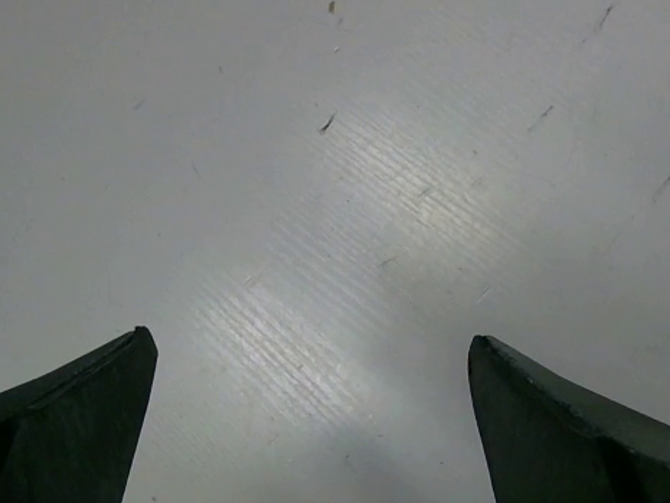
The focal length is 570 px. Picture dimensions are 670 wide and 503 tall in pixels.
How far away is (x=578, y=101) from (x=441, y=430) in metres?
0.174

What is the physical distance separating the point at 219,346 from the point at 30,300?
12.3 cm

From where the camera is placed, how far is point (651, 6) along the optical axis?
27.3 cm

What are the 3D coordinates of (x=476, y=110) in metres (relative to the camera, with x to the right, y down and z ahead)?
(0.071, -0.071, 0.286)

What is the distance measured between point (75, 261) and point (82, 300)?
0.92 inches

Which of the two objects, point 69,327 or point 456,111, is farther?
point 69,327

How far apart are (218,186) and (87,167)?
8.4 cm

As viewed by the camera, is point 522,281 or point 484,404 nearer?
point 484,404

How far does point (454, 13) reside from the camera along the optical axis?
0.293 meters

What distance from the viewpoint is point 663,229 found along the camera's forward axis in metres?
0.264

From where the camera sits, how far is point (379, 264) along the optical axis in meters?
0.290

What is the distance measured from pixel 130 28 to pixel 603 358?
0.312 metres

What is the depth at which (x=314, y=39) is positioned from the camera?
1.007ft

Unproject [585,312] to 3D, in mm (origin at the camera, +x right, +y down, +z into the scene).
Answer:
(120, 29, 267)

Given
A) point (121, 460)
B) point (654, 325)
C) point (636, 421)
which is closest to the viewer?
point (636, 421)

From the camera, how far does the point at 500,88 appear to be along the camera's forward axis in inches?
11.21

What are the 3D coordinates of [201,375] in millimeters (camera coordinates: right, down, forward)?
(-73, 68, 305)

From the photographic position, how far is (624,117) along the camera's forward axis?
271mm

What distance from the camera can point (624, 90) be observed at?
10.73 inches

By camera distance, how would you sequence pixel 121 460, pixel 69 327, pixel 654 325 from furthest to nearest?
1. pixel 69 327
2. pixel 654 325
3. pixel 121 460

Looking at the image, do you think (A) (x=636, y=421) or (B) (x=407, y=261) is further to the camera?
(B) (x=407, y=261)

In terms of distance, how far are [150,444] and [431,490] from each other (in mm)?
155

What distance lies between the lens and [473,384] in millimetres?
146
